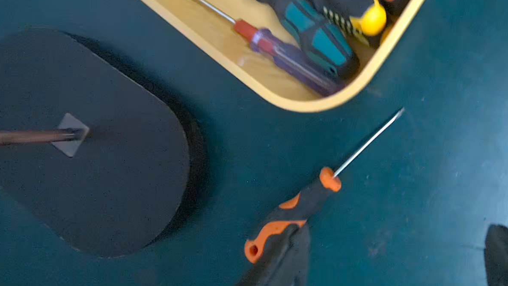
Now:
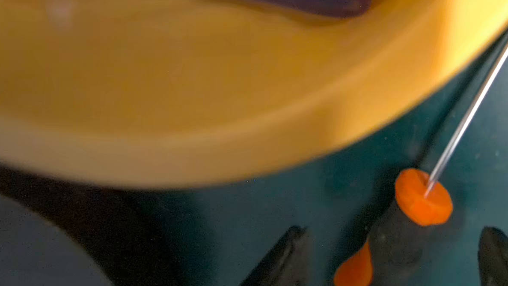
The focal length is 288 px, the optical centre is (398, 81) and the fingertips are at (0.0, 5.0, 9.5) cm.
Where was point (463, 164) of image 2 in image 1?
[349, 173]
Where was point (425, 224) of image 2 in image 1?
[329, 188]
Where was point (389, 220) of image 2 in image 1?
[313, 184]
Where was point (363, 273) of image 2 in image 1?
[293, 203]
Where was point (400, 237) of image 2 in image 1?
[316, 190]
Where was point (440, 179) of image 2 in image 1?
[338, 175]
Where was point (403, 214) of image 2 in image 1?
[320, 182]
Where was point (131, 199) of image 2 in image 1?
[198, 124]
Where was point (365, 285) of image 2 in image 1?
[292, 206]
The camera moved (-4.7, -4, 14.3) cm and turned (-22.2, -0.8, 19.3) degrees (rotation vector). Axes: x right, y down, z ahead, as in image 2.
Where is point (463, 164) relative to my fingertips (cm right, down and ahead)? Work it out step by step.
In image 1: (349, 173)
Lens distortion: small, but non-square pixels can throw off triangulation
Depth ~ 10.1 cm
Right of the camera ~ 2.3 cm
Down from the camera ~ 2.7 cm
From the fingertips = (right, down, depth) - fingertips = (2.3, 2.7, 10.1) - (0.0, 5.0, 9.5) = (2.3, -2.3, 0.6) cm
Between the fingers? no
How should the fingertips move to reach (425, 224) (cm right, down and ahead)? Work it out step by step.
In image 1: (329, 188)
Lens distortion: small
Corrected for the turn = (329, 188) rotated by (22.2, 0.8, -19.3) degrees = (356, 88)
Parallax in y = 88 - 224 = -136 px
Pixels from centre = 88 - 81 = 7 px
Depth = (focal length * move down - pixels from centre * move ahead) / parallax = (288 * (-4) - 7 * 14.3) / (-136) = (-1152 - 100.1) / (-136) = -1252.1 / (-136) = 9.2 cm
Right of the camera ~ 0.9 cm
Down from the camera ~ 4.2 cm
From the fingertips = (right, down, depth) - fingertips = (0.9, 4.2, 9.2) - (0.0, 5.0, 9.5) = (0.9, -0.8, -0.3) cm
Between the fingers? yes
